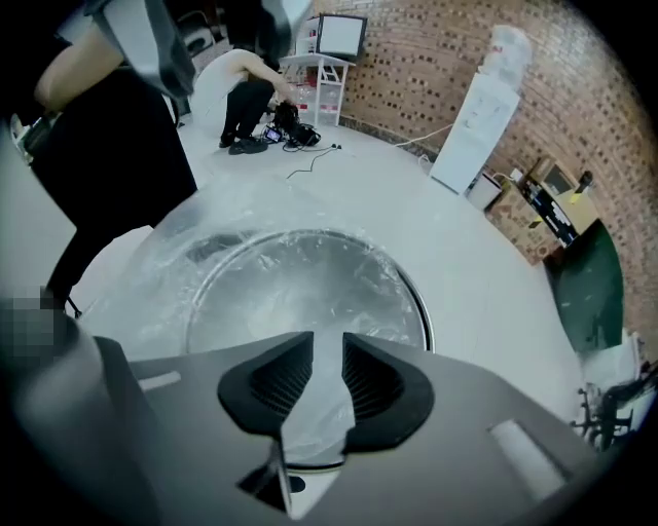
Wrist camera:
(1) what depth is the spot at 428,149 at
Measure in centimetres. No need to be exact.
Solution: Roughly 114 cm.
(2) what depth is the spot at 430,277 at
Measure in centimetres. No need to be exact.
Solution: Roughly 52 cm.
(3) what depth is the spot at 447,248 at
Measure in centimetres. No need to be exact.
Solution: Roughly 61 cm.
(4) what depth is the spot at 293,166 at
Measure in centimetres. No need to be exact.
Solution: Roughly 83 cm.
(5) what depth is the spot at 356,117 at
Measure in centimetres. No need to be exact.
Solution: Roughly 137 cm.
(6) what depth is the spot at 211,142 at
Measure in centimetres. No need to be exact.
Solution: Roughly 108 cm.
